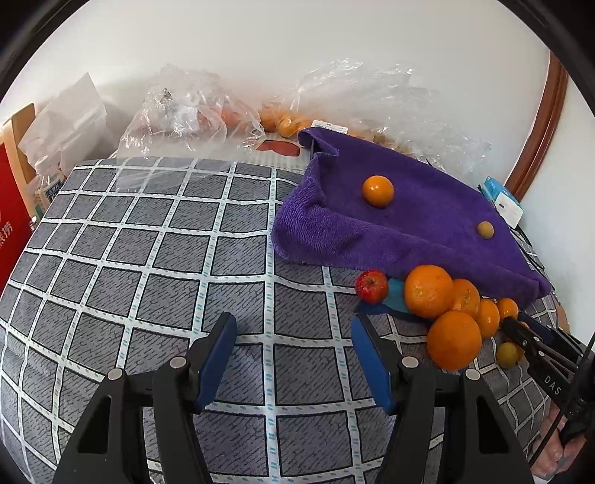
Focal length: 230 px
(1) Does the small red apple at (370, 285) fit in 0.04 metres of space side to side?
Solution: Yes
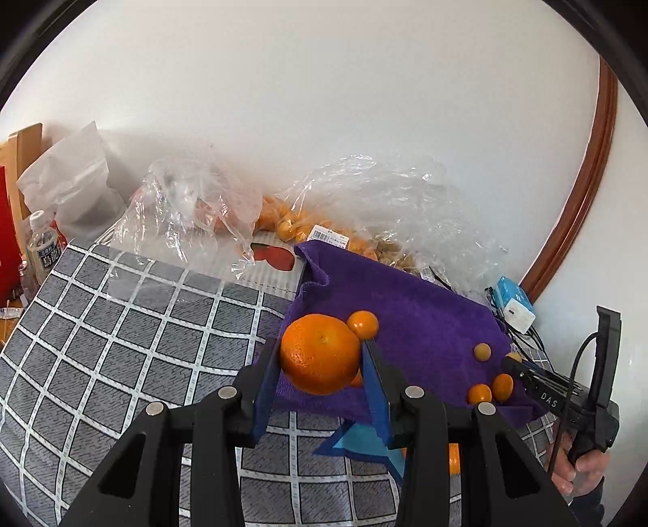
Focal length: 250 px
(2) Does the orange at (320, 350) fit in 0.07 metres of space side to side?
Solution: Yes
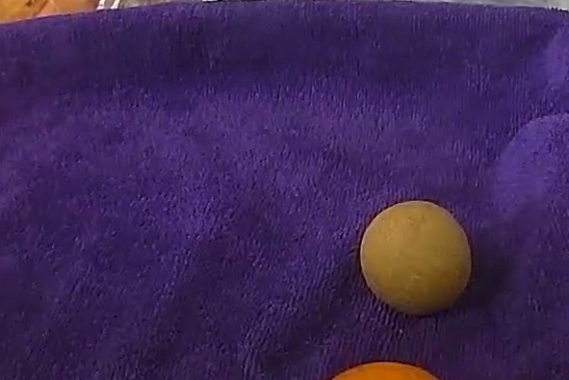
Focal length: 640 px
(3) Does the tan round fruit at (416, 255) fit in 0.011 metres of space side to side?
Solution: No
